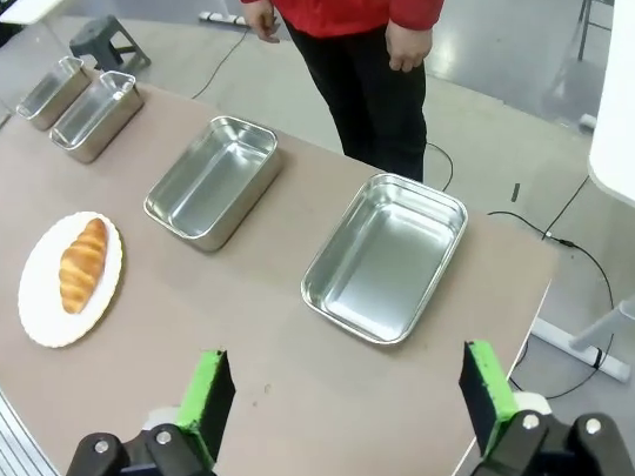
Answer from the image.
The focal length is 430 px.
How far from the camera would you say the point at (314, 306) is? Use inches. about 17.8 in
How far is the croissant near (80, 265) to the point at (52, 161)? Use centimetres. about 34.3 cm
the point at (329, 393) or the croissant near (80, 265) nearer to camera the point at (329, 393)
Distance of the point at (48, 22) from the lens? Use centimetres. about 138.6 cm
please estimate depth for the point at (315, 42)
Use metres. about 0.908 m
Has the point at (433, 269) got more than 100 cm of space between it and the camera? no
